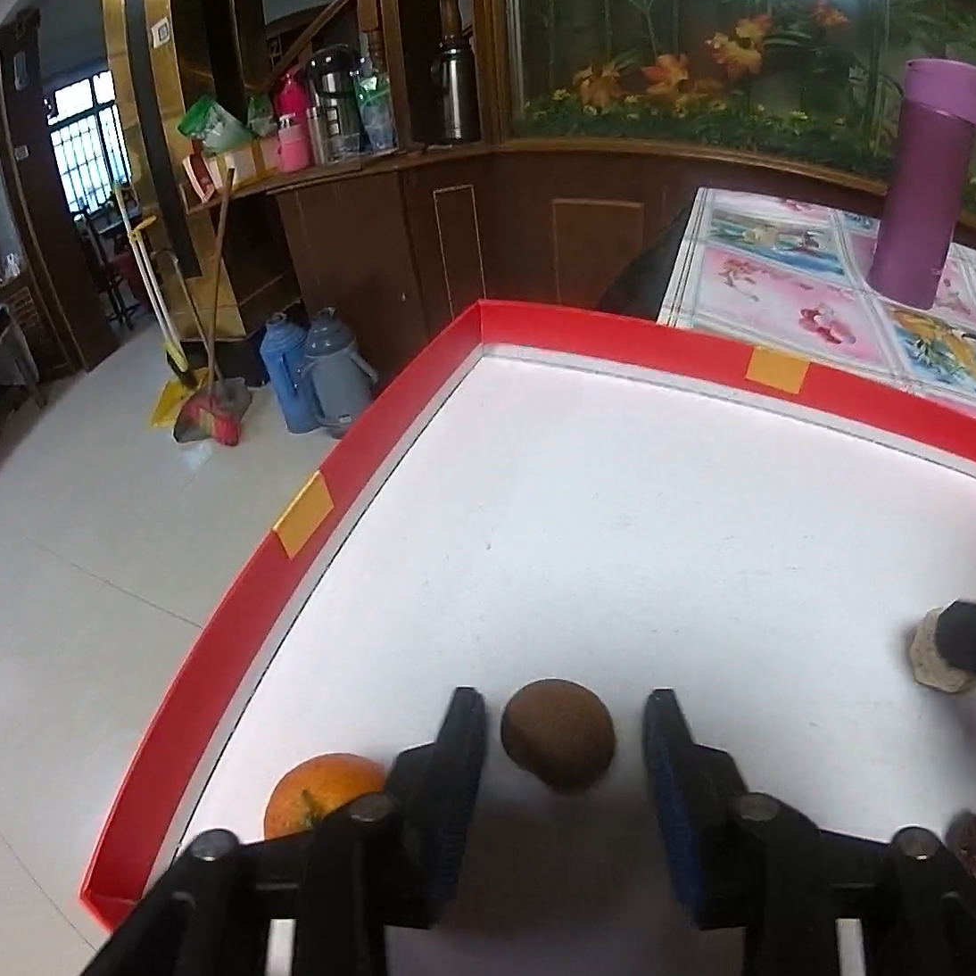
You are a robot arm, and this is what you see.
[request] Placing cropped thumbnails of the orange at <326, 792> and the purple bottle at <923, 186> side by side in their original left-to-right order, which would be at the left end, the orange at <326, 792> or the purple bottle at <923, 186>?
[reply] the orange
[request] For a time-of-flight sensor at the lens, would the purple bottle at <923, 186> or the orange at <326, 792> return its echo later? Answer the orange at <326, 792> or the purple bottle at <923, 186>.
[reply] the purple bottle
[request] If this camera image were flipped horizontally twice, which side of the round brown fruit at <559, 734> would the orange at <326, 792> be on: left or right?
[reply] left
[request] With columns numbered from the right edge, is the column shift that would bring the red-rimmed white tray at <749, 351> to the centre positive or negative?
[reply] positive
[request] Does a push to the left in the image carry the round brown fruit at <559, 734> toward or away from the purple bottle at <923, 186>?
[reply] away from
